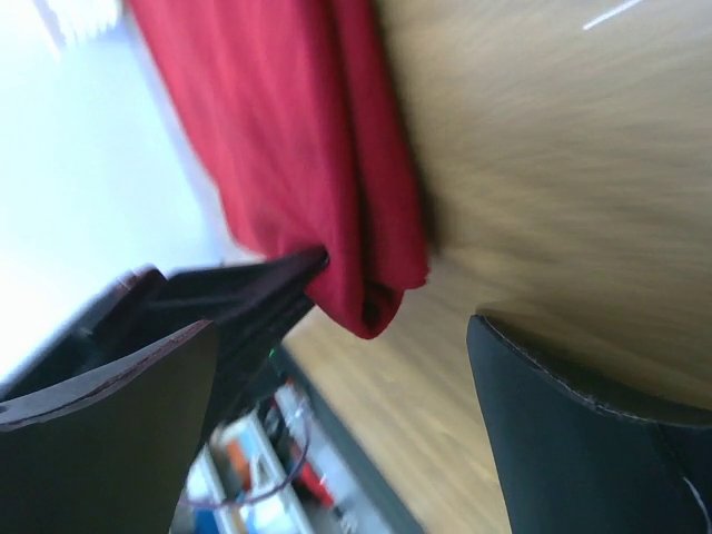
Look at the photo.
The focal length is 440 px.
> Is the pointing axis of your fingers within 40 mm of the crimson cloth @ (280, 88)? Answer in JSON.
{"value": false}
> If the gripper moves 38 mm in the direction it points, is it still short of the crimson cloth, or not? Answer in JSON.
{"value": true}
